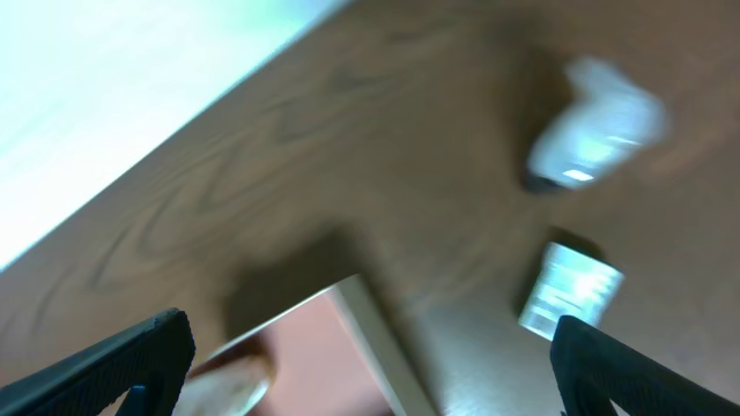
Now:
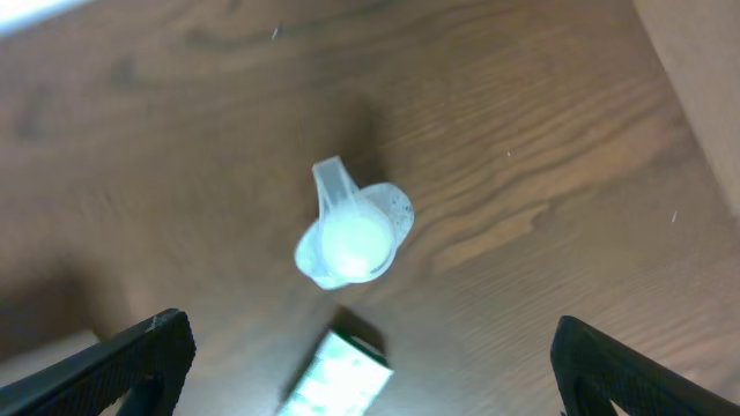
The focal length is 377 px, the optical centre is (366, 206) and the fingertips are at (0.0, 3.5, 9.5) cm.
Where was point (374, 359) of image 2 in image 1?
[602, 264]
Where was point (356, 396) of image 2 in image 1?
[592, 297]
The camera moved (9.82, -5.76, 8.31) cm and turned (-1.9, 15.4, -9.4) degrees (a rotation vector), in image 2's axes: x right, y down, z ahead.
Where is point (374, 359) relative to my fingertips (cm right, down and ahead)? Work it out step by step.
Same point in image 1: (602, 264)
Lens distortion: small
Corrected for the turn = (602, 264) rotated by (1.9, -15.4, 9.4) degrees = (469, 271)
Parallax in x = 469 - 374 = 95 px
Pixels from centre = 469 - 366 = 103 px
Depth = (focal length × move right - pixels from centre × move ahead) / parallax = (377 × 9.82 - 103 × 8.31) / 95 = (3702.14 - 855.93) / 95 = 2846.21 / 95 = 30.0 cm
Right of the camera ≈ 0.6 cm
Down from the camera ≈ 12.3 cm
From the fingertips = (right, down, depth) - fingertips = (0.6, 12.3, 30.0) - (0.0, 3.5, 9.5) = (0.6, 8.8, 20.5) cm
Between the fingers? no
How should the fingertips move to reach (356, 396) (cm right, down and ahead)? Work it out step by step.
Same point in image 1: (592, 297)
Lens distortion: small
Corrected for the turn = (592, 297) rotated by (1.9, -15.4, 9.4) degrees = (456, 299)
Parallax in x = 456 - 356 = 100 px
Pixels from centre = 456 - 366 = 90 px
Depth = (focal length × move right - pixels from centre × move ahead) / parallax = (377 × 9.82 - 90 × 8.31) / 100 = (3702.14 - 747.9) / 100 = 2954.24 / 100 = 29.5 cm
Right of the camera ≈ -0.8 cm
Down from the camera ≈ 15.1 cm
From the fingertips = (right, down, depth) - fingertips = (-0.8, 15.1, 29.5) - (0.0, 3.5, 9.5) = (-0.8, 11.6, 20.0) cm
Between the fingers? no
